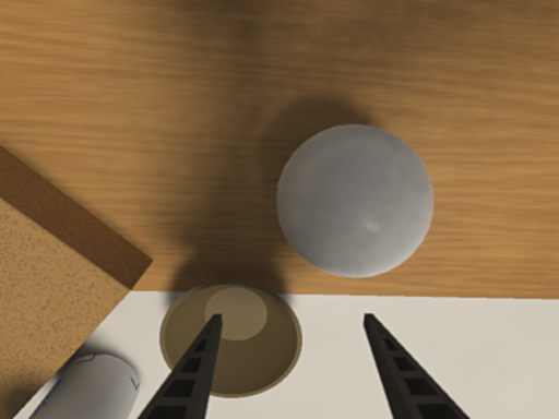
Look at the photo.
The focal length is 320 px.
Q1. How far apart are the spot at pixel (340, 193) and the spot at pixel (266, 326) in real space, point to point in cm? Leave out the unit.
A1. 13

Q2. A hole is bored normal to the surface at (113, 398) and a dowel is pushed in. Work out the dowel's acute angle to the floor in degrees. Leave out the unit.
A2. 0

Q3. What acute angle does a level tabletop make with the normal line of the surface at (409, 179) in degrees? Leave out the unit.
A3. 52

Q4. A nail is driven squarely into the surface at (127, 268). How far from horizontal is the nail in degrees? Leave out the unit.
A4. 0

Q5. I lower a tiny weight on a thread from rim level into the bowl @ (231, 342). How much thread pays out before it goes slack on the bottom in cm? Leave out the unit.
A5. 3

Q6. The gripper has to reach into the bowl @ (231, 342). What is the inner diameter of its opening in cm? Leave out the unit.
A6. 8

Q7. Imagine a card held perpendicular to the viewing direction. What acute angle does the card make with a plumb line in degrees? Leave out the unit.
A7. 73

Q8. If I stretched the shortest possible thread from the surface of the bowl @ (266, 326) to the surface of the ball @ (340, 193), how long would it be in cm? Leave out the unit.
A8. 3

